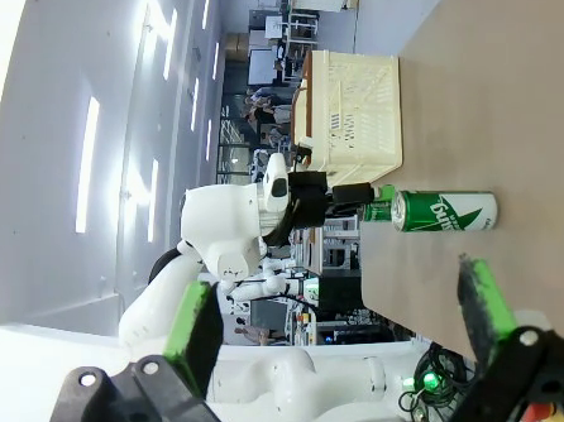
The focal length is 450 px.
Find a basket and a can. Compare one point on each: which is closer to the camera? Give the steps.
Basket: at (350, 114), depth ≈ 95.2 cm
Can: at (441, 211), depth ≈ 55.6 cm
Depths: 55.6 < 95.2
Closer: can
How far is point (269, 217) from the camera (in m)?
0.676
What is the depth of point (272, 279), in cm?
286.8
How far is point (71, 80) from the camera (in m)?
2.594
